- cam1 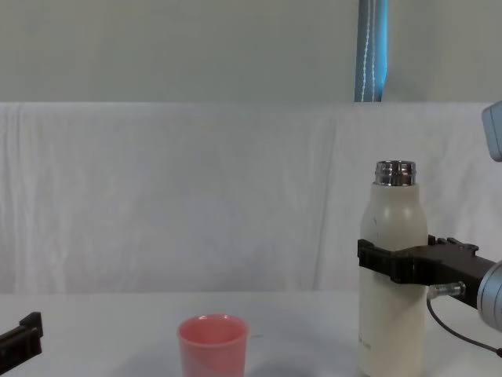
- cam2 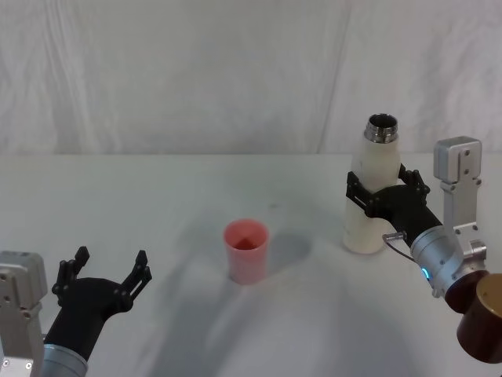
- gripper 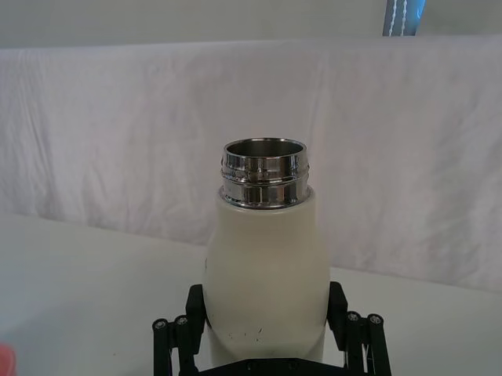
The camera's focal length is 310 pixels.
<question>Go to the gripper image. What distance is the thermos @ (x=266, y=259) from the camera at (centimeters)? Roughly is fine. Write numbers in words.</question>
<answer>Fourteen centimetres.</answer>
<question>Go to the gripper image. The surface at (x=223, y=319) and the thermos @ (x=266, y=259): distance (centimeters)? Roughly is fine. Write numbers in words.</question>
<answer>Four centimetres.</answer>
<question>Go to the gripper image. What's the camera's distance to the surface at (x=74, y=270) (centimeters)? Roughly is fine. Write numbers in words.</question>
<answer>Forty-four centimetres.</answer>
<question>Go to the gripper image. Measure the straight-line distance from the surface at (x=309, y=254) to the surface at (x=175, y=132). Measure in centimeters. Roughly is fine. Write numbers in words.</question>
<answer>Forty-three centimetres.</answer>
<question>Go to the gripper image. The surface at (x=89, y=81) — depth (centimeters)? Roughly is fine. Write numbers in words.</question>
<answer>Fifty-three centimetres.</answer>
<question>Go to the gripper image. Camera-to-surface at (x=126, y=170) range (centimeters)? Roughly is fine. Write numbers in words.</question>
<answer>Fifty-eight centimetres.</answer>
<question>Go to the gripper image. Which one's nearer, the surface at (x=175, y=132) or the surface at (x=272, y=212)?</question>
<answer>The surface at (x=272, y=212).</answer>
